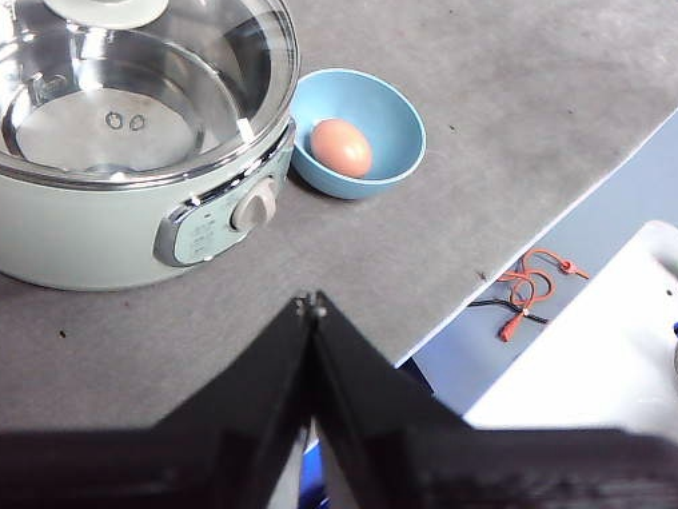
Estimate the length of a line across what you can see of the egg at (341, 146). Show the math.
Real size ≈ 5.7 cm
Endpoints: (314, 128), (370, 166)
Size in the image = sqrt((370 - 314)^2 + (166 - 128)^2) = 68 px
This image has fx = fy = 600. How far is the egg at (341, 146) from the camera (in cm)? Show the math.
Depth = focal length * real size / size in the image = 600 * 5.7 / 68 = 50.3 cm
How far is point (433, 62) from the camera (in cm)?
63.3
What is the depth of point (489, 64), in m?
0.652
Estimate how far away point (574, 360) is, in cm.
53.7
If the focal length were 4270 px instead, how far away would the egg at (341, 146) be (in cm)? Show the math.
Depth = focal length * real size / size in the image = 4270 * 5.7 / 68 = 357.9 cm
